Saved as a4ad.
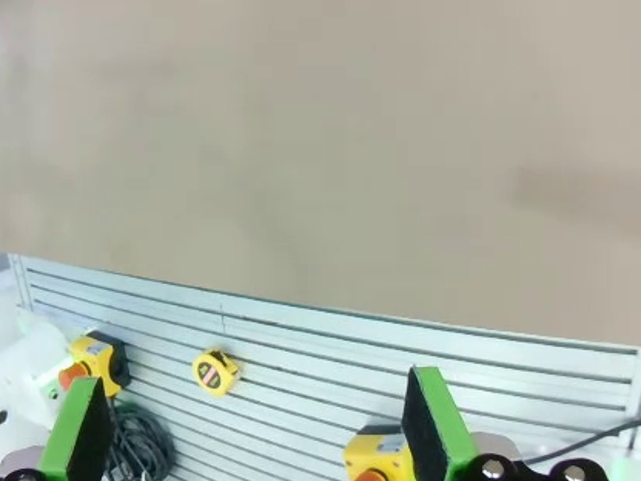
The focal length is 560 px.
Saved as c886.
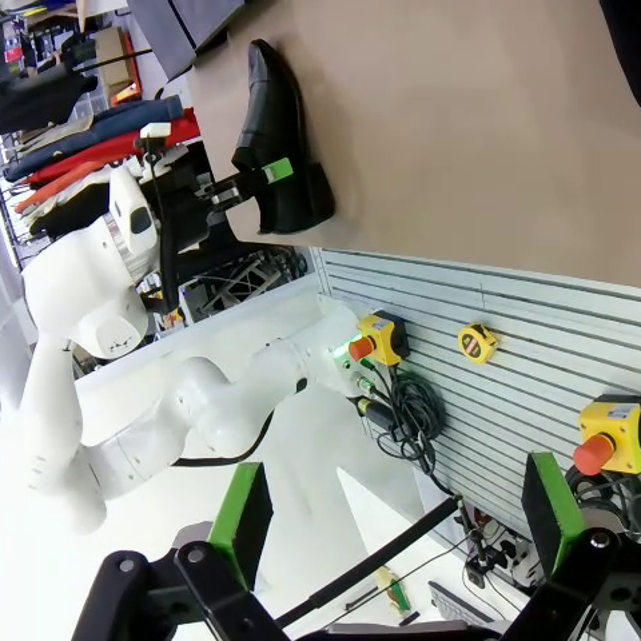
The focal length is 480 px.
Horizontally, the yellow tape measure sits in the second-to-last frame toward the left.
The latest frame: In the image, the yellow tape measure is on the right.
